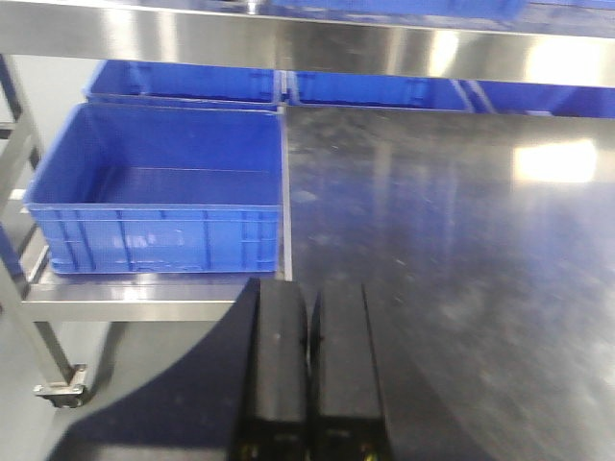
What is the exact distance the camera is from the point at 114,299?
851mm

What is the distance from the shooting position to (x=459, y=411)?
30.3cm

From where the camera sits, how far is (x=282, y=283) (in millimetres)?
116

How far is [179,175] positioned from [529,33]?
0.819m

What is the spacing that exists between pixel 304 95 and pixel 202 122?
333 millimetres

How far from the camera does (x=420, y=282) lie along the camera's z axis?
0.384 m

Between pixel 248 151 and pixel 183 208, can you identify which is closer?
pixel 183 208

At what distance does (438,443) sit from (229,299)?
0.825 meters

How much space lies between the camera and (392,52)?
1.782 feet

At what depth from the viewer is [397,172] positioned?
0.496 metres

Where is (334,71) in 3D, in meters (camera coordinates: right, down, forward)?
(0.040, -0.156, 0.552)

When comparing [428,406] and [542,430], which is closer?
[428,406]

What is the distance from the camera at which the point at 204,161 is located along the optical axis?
114.7 cm

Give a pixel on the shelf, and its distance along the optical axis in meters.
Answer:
[289, 39], 0.525 meters

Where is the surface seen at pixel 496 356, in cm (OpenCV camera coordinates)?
(13.7, 10.6, 33.6)

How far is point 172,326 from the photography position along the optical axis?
1309mm

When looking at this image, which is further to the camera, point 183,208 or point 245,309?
point 183,208
